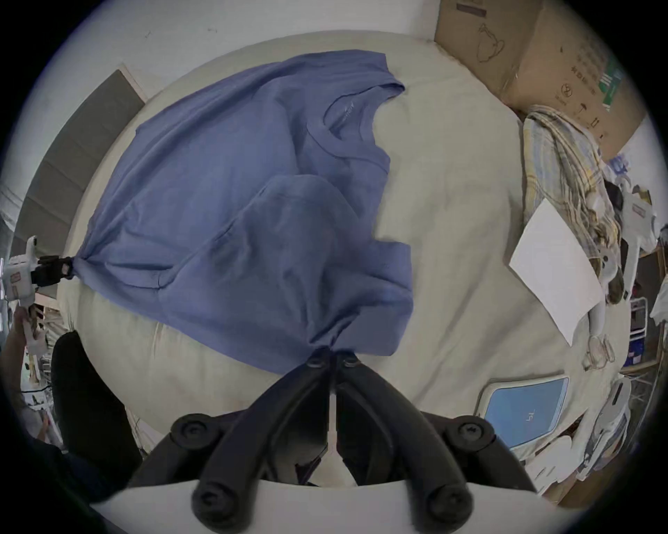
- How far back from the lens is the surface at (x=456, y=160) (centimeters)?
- It's 16.4 centimeters away.
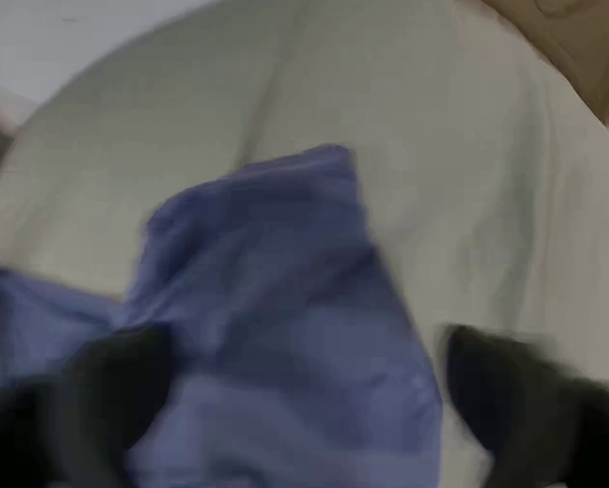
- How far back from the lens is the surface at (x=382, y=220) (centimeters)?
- It's 16.0 centimeters away.
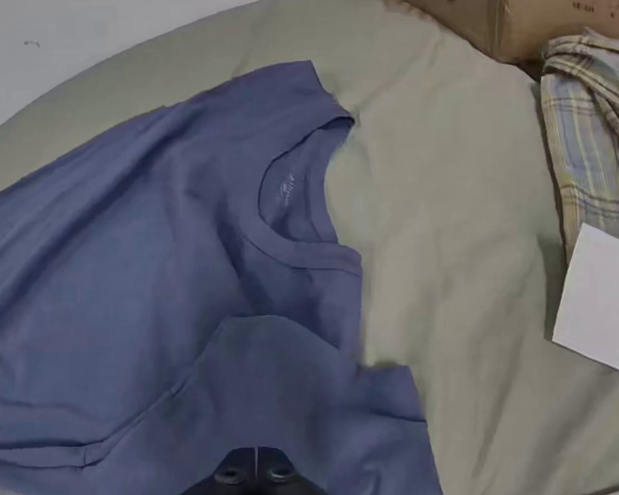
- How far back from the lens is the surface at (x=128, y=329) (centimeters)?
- It's 22.8 centimeters away.
